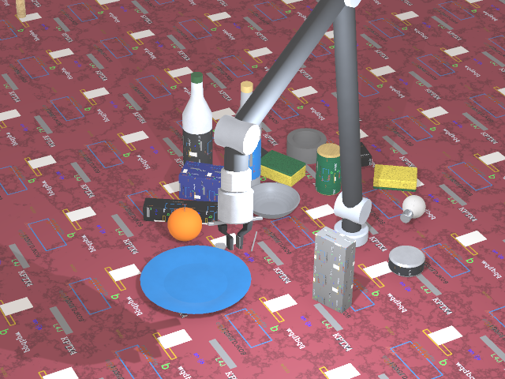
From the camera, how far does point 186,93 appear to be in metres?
3.801

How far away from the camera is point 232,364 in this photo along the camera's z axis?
2.847m

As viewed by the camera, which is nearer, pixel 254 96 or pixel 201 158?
pixel 254 96

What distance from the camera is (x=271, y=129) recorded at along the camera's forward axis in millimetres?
3642

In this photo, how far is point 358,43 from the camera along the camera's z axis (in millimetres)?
4069

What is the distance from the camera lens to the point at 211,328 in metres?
2.945

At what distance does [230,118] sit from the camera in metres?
2.622

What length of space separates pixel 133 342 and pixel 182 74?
3.931 ft

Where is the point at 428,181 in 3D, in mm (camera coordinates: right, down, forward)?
(457, -22, 3442)

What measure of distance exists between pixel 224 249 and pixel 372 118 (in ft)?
2.412

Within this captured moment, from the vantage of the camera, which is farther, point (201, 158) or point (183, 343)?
point (201, 158)

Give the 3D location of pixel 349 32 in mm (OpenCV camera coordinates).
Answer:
(206, -331, 2797)

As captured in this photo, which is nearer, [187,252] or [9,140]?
[187,252]

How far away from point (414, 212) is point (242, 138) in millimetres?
811

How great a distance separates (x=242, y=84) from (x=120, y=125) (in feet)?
1.773

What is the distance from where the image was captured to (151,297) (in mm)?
3007

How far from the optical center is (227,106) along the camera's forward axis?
3741 millimetres
